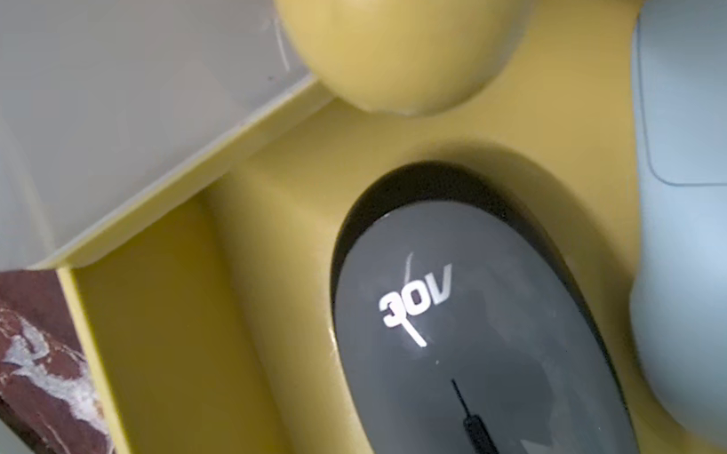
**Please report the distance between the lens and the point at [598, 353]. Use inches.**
It's 5.1 inches away.

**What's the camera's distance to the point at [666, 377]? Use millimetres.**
Roughly 127 millimetres from the viewpoint.

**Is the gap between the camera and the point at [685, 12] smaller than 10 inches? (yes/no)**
Yes.

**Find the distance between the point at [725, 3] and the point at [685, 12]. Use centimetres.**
Approximately 0.8 centimetres.

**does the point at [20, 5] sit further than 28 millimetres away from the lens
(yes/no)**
Yes.

